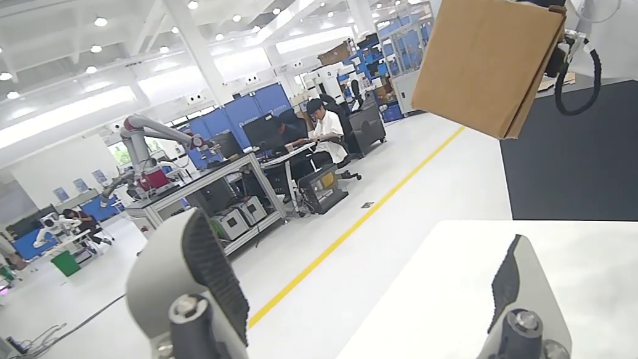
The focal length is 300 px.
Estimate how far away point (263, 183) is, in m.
3.277
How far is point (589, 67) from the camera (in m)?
0.342
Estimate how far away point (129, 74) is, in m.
6.281
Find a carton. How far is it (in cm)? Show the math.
Position in the image: (485, 62)
Endpoints: (430, 36), (542, 77)
Apparent span = sqrt((542 - 430)^2 + (77 - 36)^2) = 119 px
Real span: about 7.9 cm
Depth = focal length * real span / apparent span = 300 * 7.9 / 119 = 19.9 cm
